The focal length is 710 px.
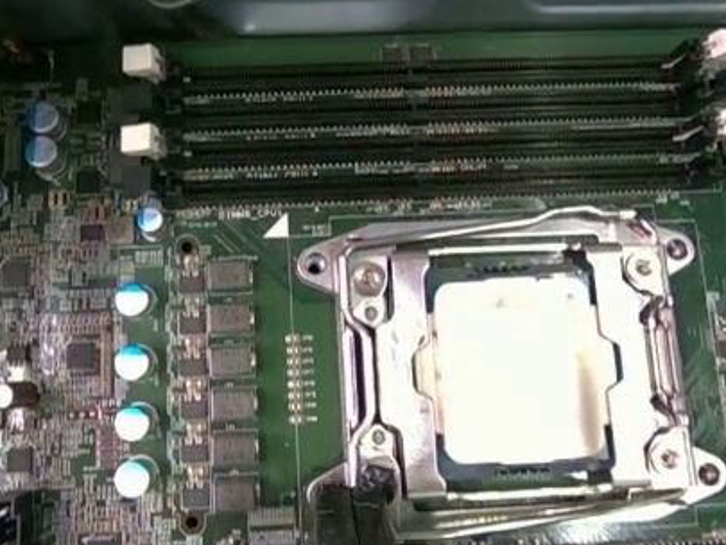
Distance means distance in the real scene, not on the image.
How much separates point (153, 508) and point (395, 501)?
5.8cm

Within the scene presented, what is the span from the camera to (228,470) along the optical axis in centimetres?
17.1

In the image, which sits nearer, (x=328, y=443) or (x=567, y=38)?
(x=328, y=443)

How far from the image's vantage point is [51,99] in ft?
0.59

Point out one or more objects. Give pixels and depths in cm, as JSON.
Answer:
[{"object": "motherboard", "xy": [60, 316], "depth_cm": 17.3}, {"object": "cpu", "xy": [518, 373], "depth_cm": 17.6}]

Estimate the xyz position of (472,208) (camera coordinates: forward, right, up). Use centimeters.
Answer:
(18.7, 2.8, 1.7)

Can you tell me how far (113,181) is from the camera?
0.570 feet

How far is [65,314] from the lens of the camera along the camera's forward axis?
17.3 cm

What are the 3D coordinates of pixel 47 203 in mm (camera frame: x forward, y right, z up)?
(177, -81, 18)

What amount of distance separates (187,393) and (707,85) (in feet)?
0.50

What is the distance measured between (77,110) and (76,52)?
17 mm

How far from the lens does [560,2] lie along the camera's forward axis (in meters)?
0.19

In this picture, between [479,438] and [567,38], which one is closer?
[479,438]

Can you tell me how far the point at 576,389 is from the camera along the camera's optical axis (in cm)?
17.7

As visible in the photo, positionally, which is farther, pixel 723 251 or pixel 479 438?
pixel 723 251

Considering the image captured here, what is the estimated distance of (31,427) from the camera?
6.61 inches

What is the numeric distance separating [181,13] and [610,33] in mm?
117

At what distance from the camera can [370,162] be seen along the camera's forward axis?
0.19 meters
